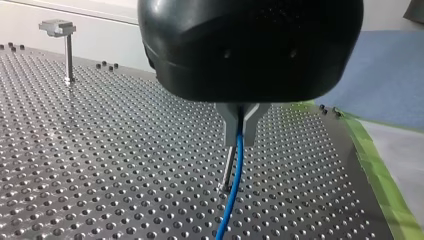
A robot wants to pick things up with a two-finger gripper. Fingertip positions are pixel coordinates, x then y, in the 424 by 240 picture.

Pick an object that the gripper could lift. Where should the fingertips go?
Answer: [[223, 165], [231, 178]]

